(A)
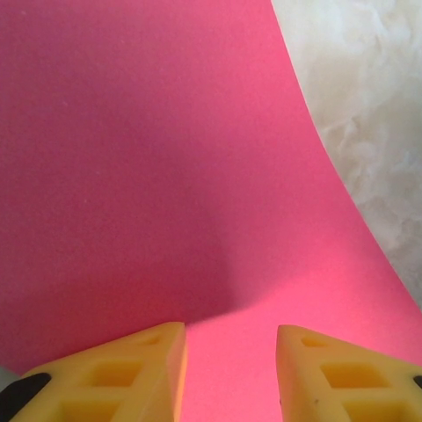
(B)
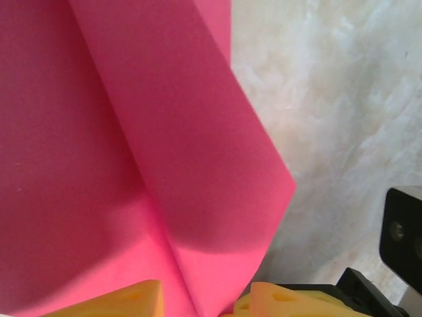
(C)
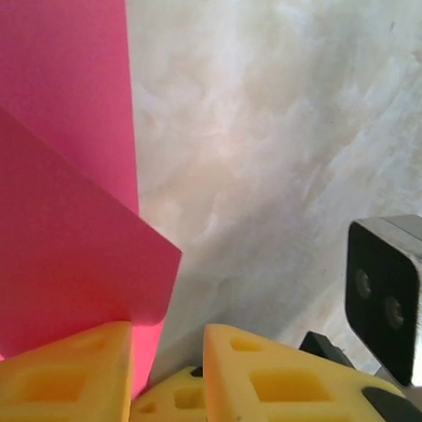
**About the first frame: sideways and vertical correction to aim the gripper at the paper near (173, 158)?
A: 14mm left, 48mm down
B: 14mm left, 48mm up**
B

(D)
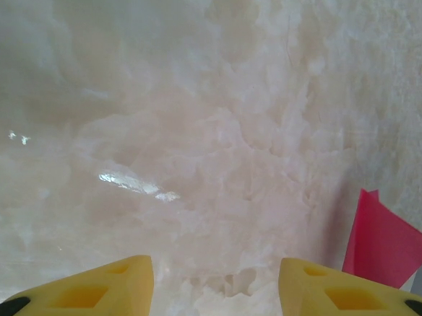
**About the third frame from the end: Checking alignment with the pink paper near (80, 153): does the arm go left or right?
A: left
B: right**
A

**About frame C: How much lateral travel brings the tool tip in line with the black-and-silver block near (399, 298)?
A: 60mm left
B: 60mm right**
B

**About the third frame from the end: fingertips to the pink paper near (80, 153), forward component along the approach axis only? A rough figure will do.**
15mm

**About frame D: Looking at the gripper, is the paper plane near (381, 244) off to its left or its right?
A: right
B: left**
A

